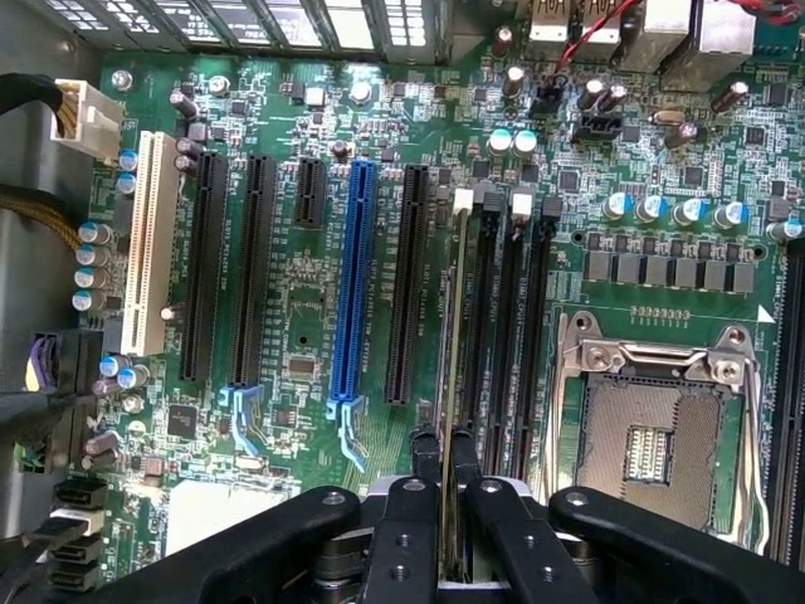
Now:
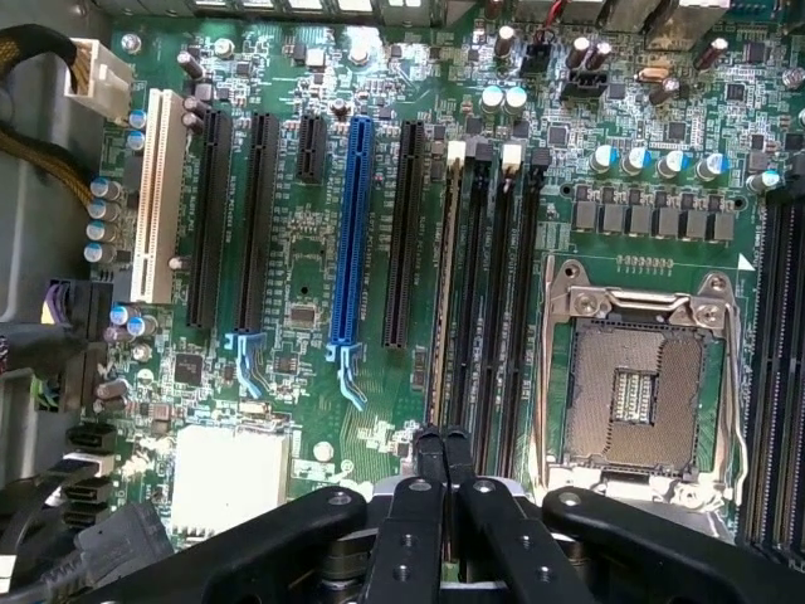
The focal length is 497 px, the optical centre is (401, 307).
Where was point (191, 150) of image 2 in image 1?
[185, 192]
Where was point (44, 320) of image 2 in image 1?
[28, 380]
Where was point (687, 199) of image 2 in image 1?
[704, 248]
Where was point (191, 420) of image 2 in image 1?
[185, 475]
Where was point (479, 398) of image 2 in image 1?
[486, 456]
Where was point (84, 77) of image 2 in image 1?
[71, 120]
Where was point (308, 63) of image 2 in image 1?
[307, 102]
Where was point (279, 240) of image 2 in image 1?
[277, 288]
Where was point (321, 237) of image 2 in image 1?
[320, 284]
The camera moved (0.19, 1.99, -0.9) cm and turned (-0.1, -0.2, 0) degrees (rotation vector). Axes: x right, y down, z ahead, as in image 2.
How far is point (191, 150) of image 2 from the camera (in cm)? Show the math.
In image 1: (185, 192)
Lens distortion: small
With the camera's turn undone = (185, 192) rotated by (0.1, 0.2, 0) degrees = (187, 191)
Parallax in y = 191 - 150 = 41 px
Pixels from centre = 191 - 307 = -116 px
Depth = (focal length · move down - pixels from centre · move ahead) / parallax = (497 · 1.99 - (-116) · (-0.9)) / 41 = (989.03 - 104.4) / 41 = 884.63 / 41 = 21.6 cm
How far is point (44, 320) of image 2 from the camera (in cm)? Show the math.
In image 1: (28, 380)
Lens distortion: small
With the camera's turn undone = (28, 380) rotated by (0.1, 0.2, 0) degrees = (31, 379)
Parallax in y = 379 - 320 = 59 px
Pixels from centre = 379 - 307 = 72 px
Depth = (focal length · move down - pixels from centre · move ahead) / parallax = (497 · 1.99 - 72 · (-0.9)) / 59 = (989.03 - (-64.8)) / 59 = 1053.83 / 59 = 17.9 cm
